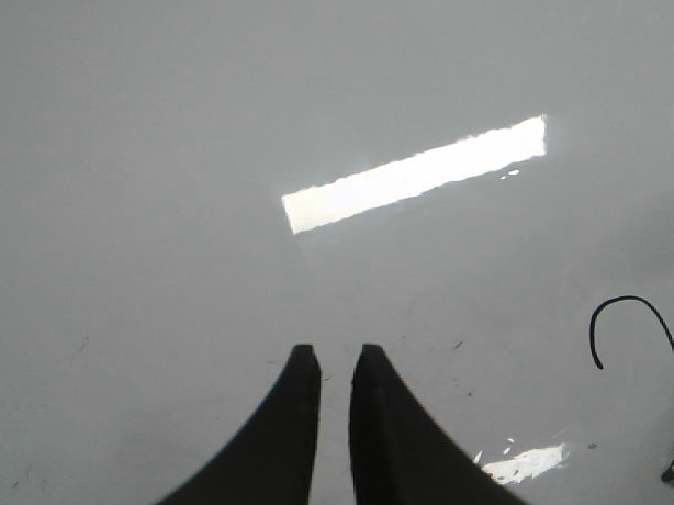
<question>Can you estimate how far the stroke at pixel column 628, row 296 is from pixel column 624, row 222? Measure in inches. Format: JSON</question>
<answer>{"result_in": 1.9}</answer>
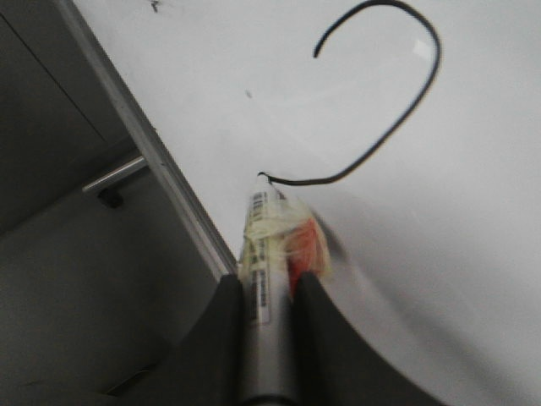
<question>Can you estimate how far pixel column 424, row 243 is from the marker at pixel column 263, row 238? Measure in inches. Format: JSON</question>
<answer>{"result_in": 2.3}</answer>
